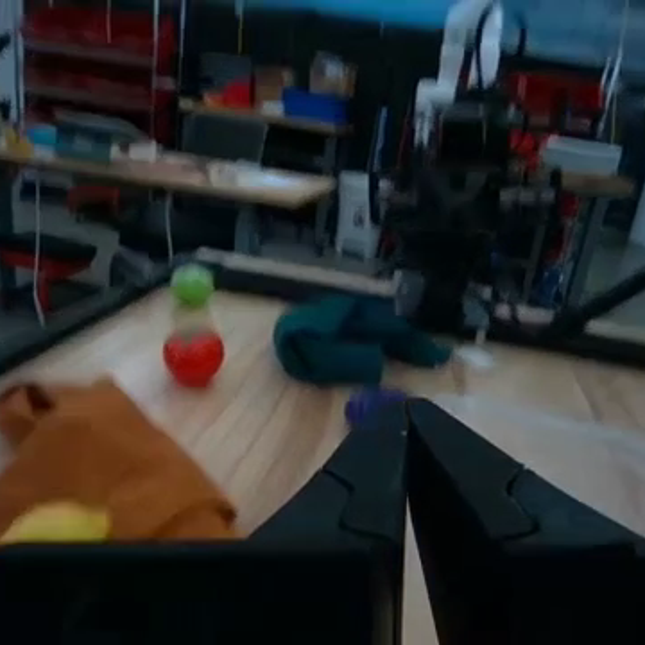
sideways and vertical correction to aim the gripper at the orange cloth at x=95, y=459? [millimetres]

164 millimetres to the left; 136 millimetres down.

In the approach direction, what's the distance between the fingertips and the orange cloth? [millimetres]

~200 millimetres.

